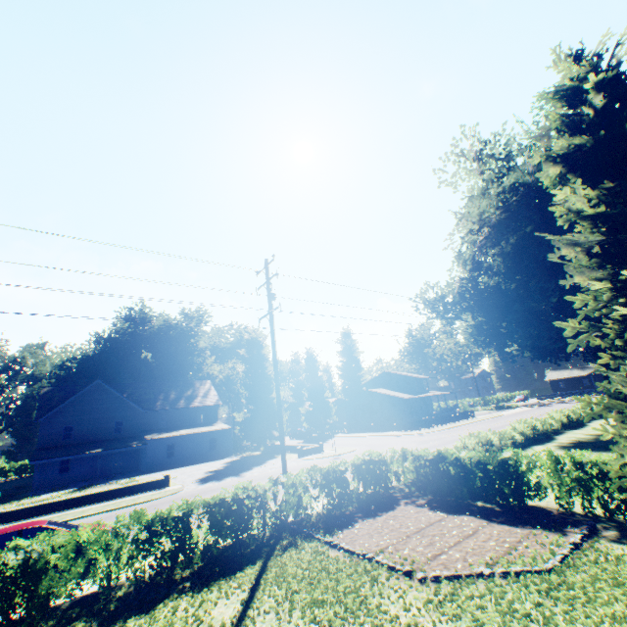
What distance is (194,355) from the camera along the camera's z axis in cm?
5784

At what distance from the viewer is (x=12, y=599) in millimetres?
7215

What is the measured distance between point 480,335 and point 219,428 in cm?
3302

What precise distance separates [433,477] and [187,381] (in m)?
44.0

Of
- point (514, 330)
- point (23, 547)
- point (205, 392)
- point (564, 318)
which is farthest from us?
point (205, 392)

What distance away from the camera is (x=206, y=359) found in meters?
53.4

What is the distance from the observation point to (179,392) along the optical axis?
46.8 metres

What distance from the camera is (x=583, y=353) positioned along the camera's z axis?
95.1 feet

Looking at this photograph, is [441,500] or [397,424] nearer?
[441,500]

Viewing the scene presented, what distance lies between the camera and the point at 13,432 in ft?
221

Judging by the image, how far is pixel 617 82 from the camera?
311 inches

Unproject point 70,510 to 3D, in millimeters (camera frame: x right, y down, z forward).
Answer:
(-15082, 12230, 19422)

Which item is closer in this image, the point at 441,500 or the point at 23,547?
the point at 23,547

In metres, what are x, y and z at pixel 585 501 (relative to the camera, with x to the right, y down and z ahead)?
(8.58, 5.92, 9.89)

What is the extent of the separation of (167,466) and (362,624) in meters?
37.3

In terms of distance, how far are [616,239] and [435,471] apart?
1038 cm

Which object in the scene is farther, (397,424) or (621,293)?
(397,424)

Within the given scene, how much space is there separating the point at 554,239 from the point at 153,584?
1446cm

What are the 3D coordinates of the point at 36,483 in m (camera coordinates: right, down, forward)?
(-26.77, 16.44, 30.33)

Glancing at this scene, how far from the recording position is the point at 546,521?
9531mm

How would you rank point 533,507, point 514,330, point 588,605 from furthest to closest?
point 514,330, point 533,507, point 588,605

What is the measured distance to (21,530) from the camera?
33.3ft

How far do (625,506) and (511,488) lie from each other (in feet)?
9.52
